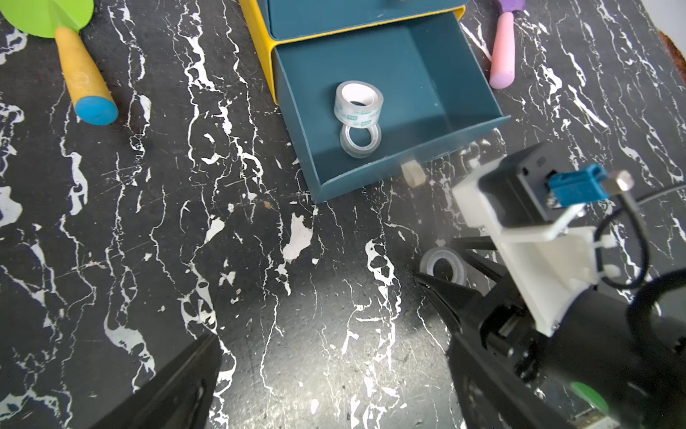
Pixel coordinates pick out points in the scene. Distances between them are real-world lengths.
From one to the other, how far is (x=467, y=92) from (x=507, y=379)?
252mm

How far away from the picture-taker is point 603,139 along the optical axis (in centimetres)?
33.2

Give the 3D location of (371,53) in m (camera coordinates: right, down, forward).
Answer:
(0.032, -0.172, 0.275)

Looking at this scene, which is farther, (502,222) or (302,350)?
(302,350)

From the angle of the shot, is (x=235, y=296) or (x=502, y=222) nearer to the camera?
(x=502, y=222)

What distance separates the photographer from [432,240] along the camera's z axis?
0.829 ft

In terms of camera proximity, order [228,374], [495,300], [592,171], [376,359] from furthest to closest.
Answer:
[376,359] > [228,374] > [495,300] > [592,171]

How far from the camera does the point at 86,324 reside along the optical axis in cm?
18.2

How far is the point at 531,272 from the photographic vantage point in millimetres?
144

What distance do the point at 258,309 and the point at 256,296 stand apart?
0.034 ft

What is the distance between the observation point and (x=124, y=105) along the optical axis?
21.7 centimetres

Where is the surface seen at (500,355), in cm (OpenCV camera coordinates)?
(9.8, 8.2, 15.6)

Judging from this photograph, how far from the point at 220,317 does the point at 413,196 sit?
209 millimetres

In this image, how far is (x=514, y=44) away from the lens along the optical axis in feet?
1.011

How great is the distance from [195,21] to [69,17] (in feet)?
0.355

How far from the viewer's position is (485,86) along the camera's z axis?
0.230 meters

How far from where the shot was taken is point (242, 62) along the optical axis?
24.9cm

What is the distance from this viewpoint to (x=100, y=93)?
0.597ft

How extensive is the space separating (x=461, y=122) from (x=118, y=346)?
365 mm

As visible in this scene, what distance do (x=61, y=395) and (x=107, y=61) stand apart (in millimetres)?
265

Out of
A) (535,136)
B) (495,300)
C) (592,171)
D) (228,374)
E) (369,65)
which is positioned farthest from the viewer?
(535,136)

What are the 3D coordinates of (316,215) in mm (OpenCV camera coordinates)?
(-26, 1, 234)

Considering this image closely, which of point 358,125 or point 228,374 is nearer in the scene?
point 228,374
